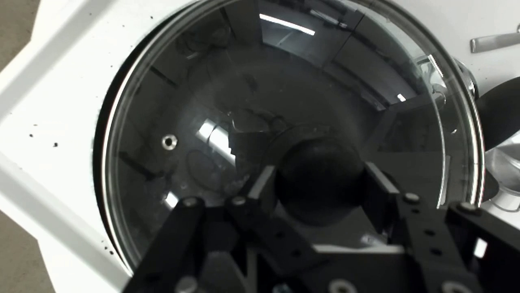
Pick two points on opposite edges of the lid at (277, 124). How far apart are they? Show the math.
Physical size ≈ 24.8 cm
Edges: (103, 141), (473, 105)
Apparent size = √((473 − 103)² + (141 − 105)²) = 372 px
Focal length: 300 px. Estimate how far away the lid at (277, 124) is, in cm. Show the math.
Depth = focal length × physical size / apparent size = 300 × 24.8 / 372 = 20.0 cm
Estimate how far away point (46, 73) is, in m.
0.294
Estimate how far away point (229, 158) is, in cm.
20.3
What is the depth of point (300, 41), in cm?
21.2
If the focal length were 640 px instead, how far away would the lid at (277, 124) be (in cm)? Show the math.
Depth = focal length × physical size / apparent size = 640 × 24.8 / 372 = 42.7 cm
